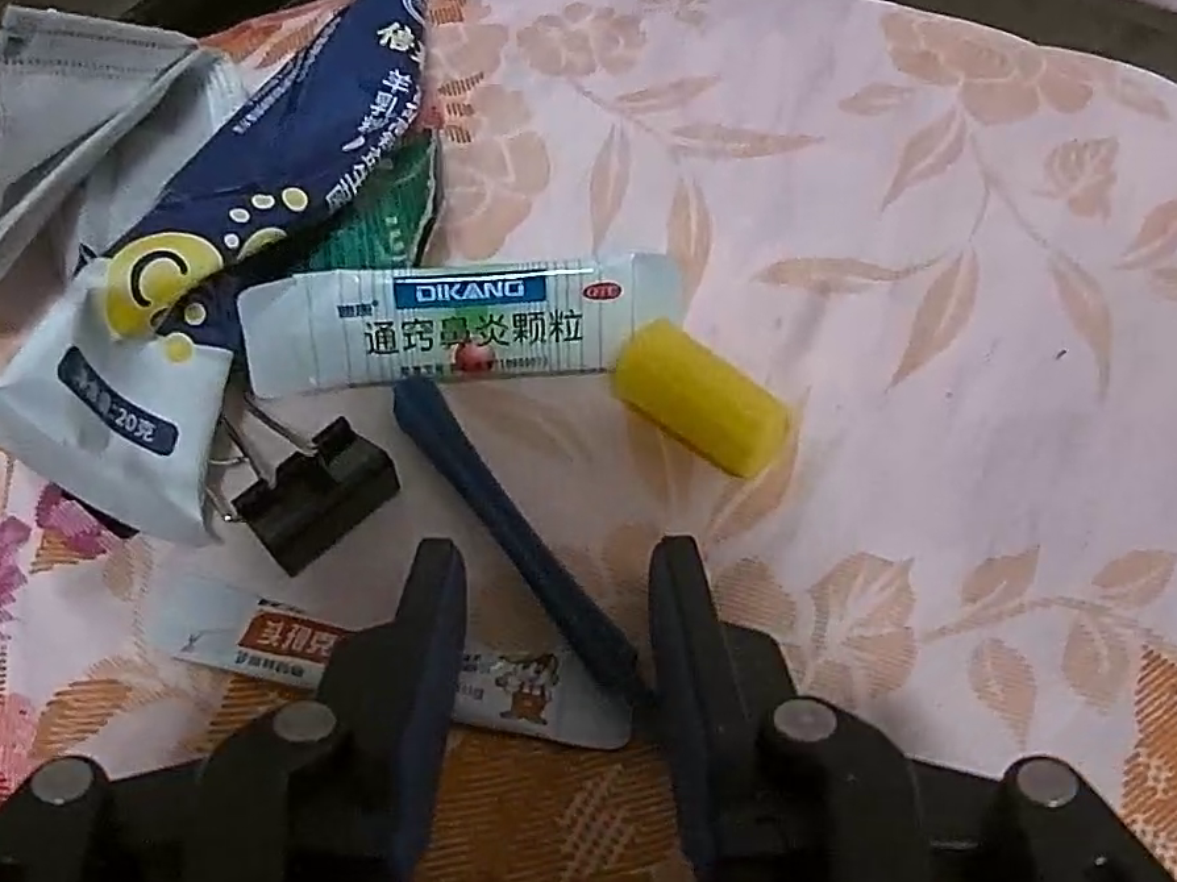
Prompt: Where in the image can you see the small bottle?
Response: not visible

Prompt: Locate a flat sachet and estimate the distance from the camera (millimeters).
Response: (261, 636), 111 mm

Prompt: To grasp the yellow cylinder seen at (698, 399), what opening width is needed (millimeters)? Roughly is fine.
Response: 16 mm

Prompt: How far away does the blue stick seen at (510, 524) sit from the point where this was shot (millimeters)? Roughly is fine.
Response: 121 mm

